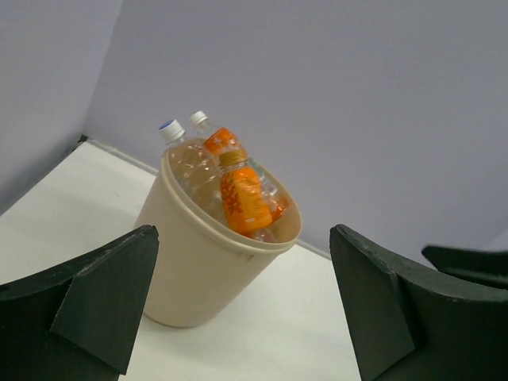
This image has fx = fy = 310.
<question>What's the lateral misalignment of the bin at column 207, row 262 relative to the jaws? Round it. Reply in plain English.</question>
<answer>For the fingers to line up with the bin, the hand should shift 6 centimeters left.</answer>
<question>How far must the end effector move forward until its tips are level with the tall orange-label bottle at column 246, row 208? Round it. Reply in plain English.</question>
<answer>For the fingertips to be even with the tall orange-label bottle at column 246, row 208, the arm must advance 17 centimeters.</answer>
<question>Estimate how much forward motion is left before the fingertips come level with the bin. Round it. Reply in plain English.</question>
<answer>To be level with the bin, the gripper must still advance 10 centimeters.</answer>
